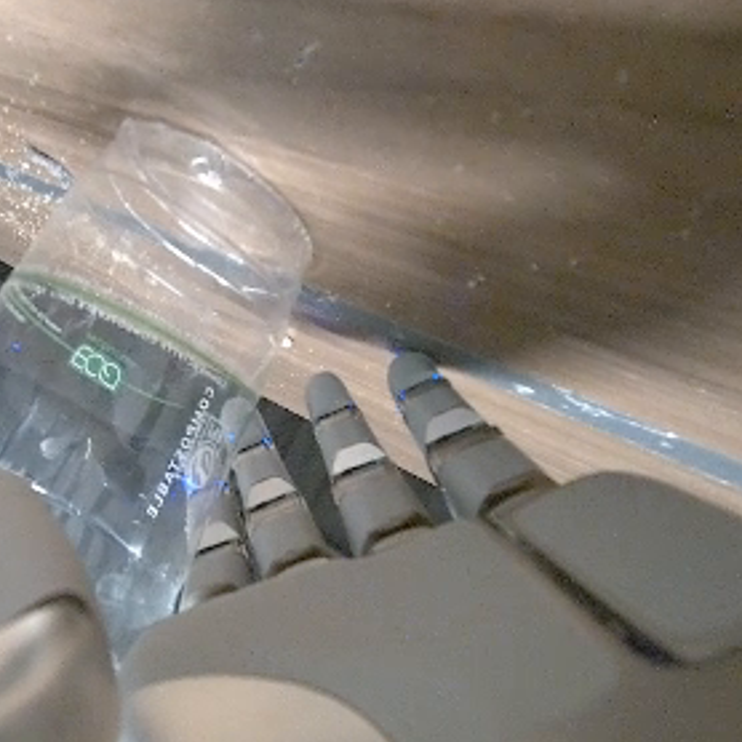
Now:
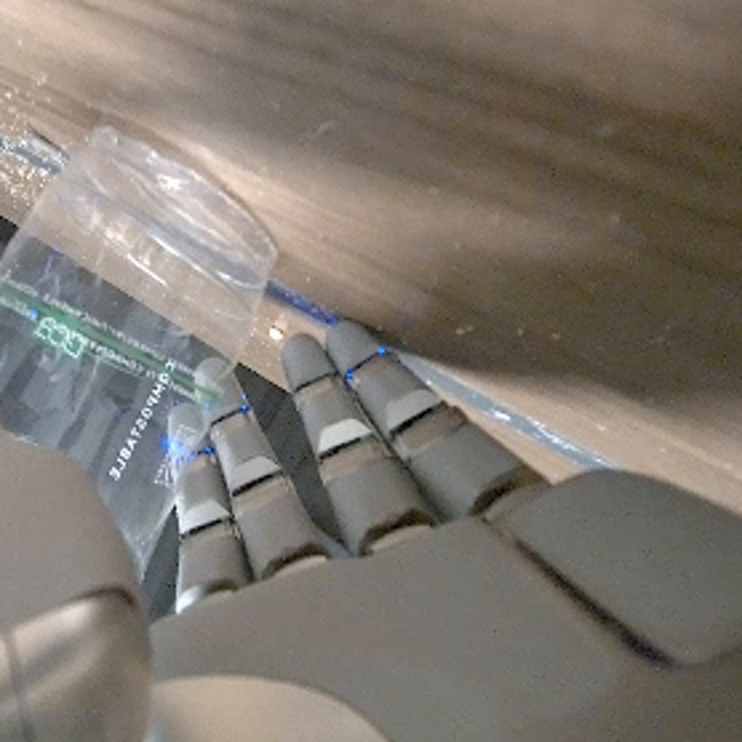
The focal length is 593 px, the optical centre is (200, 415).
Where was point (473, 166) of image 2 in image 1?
[466, 53]
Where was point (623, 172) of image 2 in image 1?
[626, 9]
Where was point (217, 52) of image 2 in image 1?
out of view
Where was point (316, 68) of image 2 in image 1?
out of view
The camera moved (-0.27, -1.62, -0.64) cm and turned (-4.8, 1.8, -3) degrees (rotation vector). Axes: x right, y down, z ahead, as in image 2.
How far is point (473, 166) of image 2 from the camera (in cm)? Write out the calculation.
Match in image 1: (466, 53)
Lens distortion: small, but non-square pixels can throw off triangulation
Estimated depth ≈ 7.9 cm
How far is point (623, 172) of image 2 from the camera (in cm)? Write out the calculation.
Match in image 1: (626, 9)
Lens distortion: small, but non-square pixels can throw off triangulation
Estimated depth ≈ 6.5 cm
